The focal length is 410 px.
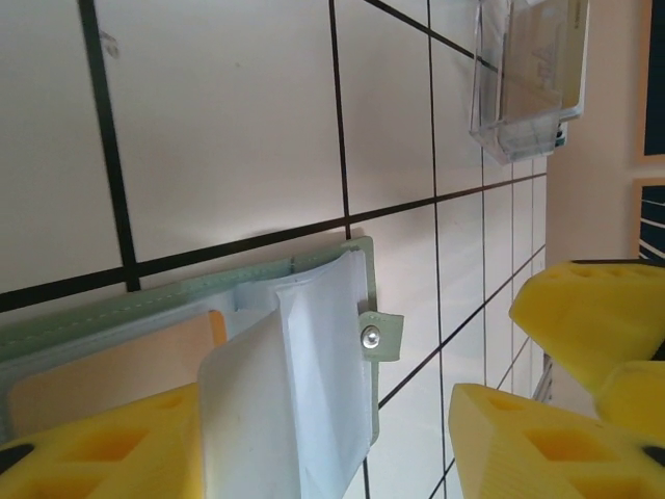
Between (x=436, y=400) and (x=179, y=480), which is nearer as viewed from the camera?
(x=179, y=480)

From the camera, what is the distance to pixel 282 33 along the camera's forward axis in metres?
0.146

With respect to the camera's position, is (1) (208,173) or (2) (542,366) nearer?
(1) (208,173)

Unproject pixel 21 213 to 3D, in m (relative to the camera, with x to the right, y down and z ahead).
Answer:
(-0.066, -0.008, 0.087)

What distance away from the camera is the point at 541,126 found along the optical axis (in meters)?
0.290

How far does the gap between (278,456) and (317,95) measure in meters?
0.131

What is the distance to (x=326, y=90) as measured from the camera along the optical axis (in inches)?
6.61

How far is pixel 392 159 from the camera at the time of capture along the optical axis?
215 millimetres

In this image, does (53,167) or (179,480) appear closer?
(179,480)

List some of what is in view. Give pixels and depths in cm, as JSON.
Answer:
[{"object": "tan-orange credit card", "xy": [115, 372], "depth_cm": 10.3}, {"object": "card holder", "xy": [126, 306], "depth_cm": 10.5}]

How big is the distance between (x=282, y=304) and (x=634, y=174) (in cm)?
62.9

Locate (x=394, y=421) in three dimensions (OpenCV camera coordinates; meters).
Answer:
(0.036, 0.096, 0.231)

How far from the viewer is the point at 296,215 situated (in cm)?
15.7

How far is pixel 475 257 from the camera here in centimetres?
33.3

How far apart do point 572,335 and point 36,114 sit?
0.168m

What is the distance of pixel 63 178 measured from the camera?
0.304 feet

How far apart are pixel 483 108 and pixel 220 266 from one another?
0.907 feet

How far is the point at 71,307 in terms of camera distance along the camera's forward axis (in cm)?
9.5
